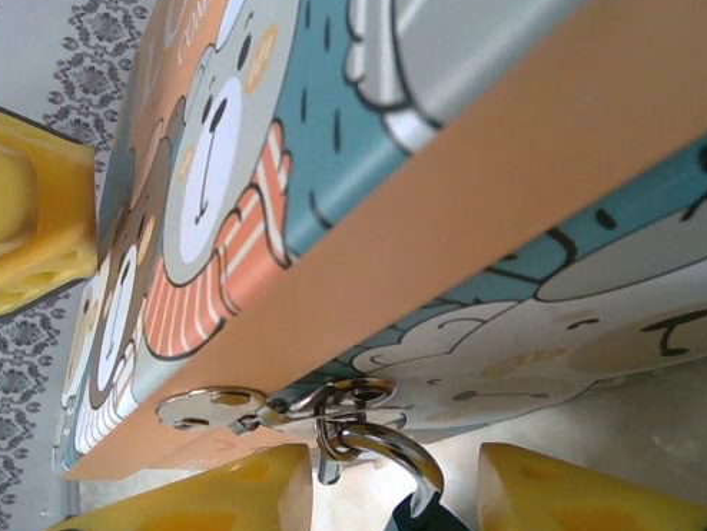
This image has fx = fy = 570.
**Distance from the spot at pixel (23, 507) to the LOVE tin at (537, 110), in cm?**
84.9 cm

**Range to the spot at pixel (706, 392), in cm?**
8.2 cm

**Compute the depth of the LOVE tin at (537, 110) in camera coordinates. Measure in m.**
0.031 m

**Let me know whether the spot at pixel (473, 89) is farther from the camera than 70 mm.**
no

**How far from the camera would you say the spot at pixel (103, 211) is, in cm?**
16.3 cm

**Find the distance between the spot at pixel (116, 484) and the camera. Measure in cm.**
41.2 cm

